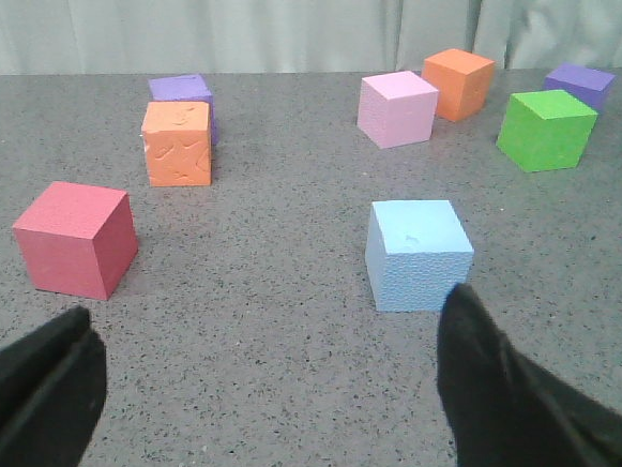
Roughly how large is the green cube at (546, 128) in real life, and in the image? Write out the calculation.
Real size ≈ 8.9 cm
Opposite edges: (534, 170), (558, 90)
Size in the image = √((558 − 534)² + (170 − 90)²) = 84 px
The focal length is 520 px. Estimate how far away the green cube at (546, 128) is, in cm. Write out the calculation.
Depth = focal length × real size / size in the image = 520 × 8.9 / 84 = 55.1 cm
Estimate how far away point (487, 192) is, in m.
0.518
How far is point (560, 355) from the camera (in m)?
0.362
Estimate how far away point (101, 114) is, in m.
0.641
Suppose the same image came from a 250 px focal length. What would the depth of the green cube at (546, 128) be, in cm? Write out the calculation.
Depth = focal length × real size / size in the image = 250 × 8.9 / 84 = 26.5 cm
